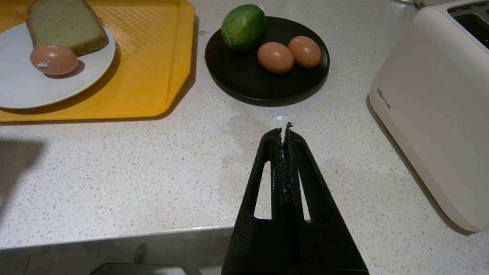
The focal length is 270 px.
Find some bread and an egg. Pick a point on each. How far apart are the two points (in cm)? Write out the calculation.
Bread: at (63, 23), depth ≈ 43.1 cm
Egg: at (276, 58), depth ≈ 41.1 cm
Difference across the image ≈ 34.4 cm
Depth difference = 43.1 − 41.1 = 2.0 cm
Total distance = √(difference across the image² + depth difference²) = √(34.4² + 2.0²) = 34.5 cm
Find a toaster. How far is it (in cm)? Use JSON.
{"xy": [446, 95], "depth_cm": 28.2}
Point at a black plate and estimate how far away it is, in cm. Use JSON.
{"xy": [259, 87], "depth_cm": 42.1}
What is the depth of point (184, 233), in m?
0.318
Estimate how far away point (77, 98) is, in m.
0.399
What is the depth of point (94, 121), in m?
0.384
